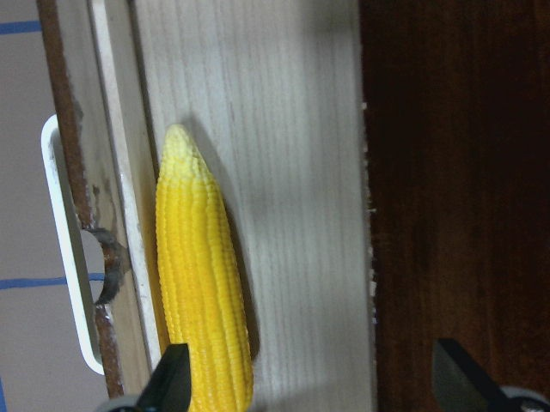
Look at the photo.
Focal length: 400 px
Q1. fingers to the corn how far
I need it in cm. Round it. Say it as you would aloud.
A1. eleven centimetres

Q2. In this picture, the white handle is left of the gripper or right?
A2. left

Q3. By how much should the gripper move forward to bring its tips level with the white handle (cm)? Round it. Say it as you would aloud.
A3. eight centimetres

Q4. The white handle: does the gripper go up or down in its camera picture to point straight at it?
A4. up

